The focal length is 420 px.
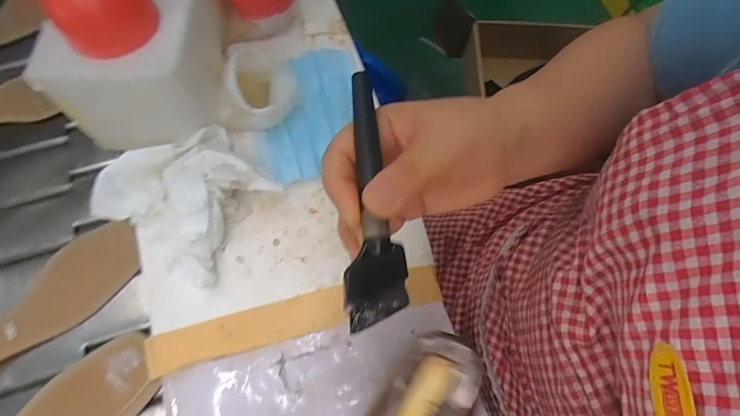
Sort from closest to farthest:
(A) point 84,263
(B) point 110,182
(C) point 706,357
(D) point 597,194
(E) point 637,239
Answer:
(C) point 706,357, (E) point 637,239, (D) point 597,194, (B) point 110,182, (A) point 84,263

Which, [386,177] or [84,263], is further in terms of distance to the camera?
[84,263]

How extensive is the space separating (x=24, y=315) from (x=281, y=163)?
0.280 meters

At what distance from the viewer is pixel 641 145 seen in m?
0.237

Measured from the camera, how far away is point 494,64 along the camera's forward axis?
807mm

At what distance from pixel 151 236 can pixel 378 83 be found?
83.5 cm

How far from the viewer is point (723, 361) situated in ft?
0.612

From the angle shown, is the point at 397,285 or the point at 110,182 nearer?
the point at 397,285

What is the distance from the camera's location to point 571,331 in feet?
0.904

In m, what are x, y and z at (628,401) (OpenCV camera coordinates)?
(0.141, 0.106, 0.230)

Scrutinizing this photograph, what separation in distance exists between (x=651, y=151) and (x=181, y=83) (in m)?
0.336

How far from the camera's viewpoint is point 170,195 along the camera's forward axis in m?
0.365

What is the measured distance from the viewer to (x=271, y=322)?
36.0cm

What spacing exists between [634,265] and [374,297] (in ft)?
0.483

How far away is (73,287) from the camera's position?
41.5cm

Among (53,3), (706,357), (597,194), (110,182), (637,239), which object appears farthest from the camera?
(110,182)

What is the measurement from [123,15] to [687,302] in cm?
40.3

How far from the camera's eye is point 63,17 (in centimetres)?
30.0

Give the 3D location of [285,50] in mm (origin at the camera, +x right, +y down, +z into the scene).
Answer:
(-90, -168, 448)

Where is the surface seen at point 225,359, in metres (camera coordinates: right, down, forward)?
(-0.119, 0.124, 0.345)

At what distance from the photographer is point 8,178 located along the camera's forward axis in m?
0.478

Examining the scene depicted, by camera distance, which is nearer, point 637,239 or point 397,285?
point 397,285

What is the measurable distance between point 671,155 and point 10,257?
0.578 meters
